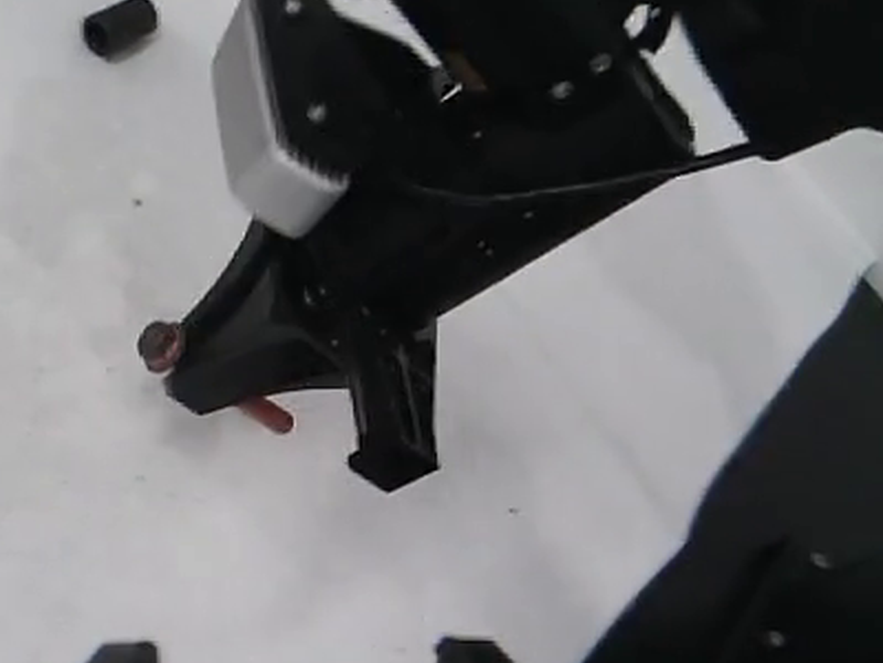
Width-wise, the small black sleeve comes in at 2.5 cm.
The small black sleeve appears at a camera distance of 48.5 cm.
